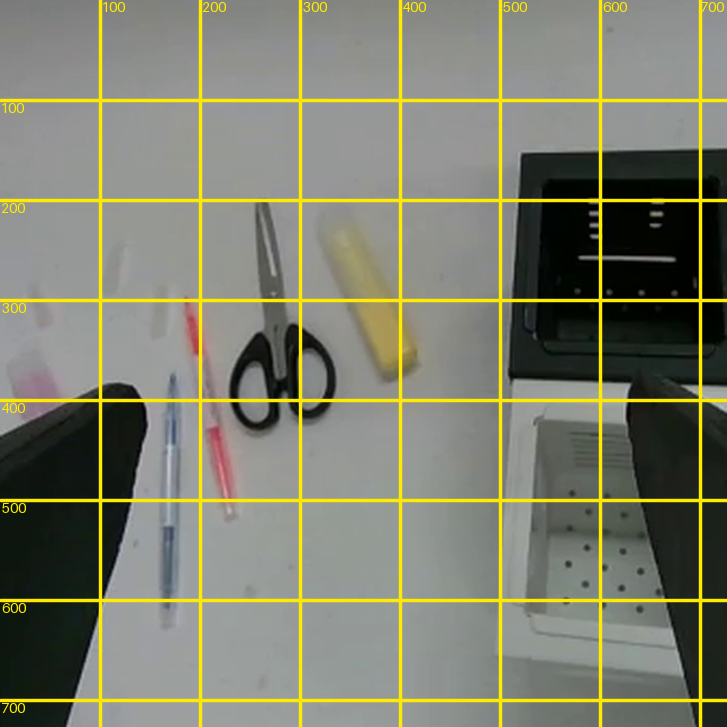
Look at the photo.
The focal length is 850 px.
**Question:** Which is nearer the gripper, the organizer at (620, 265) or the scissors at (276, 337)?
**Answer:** The closer one is the organizer.

